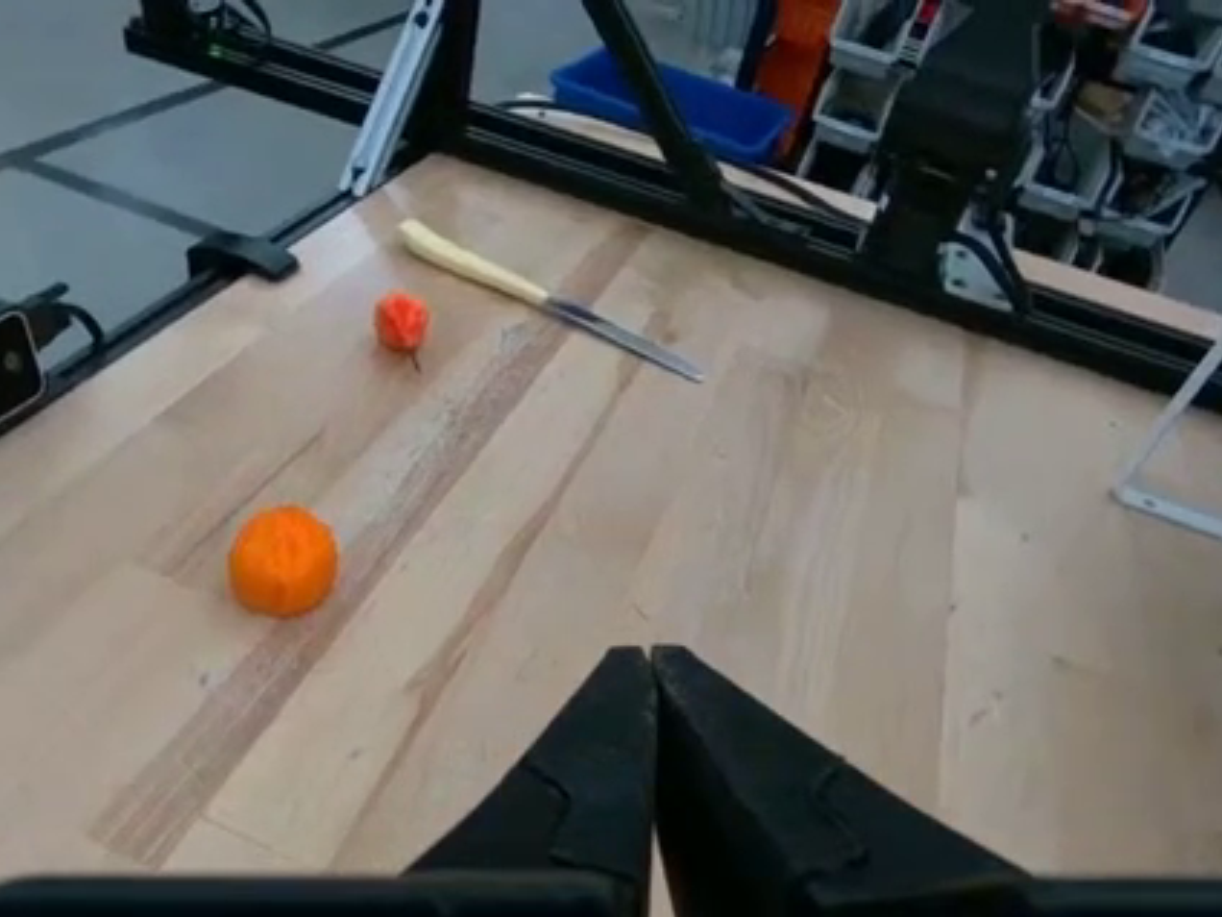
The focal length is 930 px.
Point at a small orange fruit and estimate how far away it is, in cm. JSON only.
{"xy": [281, 557], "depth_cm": 35.1}
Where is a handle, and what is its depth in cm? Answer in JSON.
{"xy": [436, 249], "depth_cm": 58.2}
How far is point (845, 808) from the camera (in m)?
0.07
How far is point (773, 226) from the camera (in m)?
0.66
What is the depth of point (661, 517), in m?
0.45
